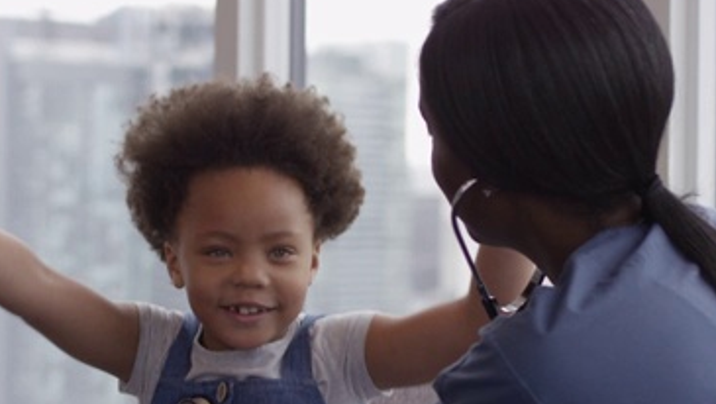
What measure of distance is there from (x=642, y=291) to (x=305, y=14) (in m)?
2.14

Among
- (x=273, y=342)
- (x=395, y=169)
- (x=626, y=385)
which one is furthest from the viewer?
(x=395, y=169)

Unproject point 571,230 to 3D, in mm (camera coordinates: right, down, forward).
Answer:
(160, 21, 1241)

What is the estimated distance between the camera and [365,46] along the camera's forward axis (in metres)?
3.09

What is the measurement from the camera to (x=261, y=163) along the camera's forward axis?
1976mm

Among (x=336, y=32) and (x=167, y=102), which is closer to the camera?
(x=167, y=102)

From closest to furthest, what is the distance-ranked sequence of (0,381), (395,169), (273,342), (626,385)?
(626,385) → (273,342) → (395,169) → (0,381)

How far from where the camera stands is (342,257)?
10.3 ft

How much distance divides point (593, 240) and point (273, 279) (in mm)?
770

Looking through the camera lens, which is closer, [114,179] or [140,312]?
[140,312]

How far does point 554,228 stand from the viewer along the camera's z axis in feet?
4.07

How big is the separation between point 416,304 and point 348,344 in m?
1.08

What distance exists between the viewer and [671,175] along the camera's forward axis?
99.3 inches

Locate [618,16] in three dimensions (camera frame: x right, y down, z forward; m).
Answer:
(0.18, -0.13, 1.18)

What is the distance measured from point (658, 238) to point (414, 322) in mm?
759

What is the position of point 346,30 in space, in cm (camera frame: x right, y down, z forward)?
(-2, -32, 312)

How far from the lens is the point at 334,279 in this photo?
3.14 meters

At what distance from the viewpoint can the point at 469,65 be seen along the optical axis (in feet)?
3.88

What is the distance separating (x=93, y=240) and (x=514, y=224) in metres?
2.40

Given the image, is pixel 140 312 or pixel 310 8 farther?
pixel 310 8

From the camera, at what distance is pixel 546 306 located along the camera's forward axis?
1.13 meters

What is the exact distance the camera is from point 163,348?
2020 millimetres

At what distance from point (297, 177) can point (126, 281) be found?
1.57 metres
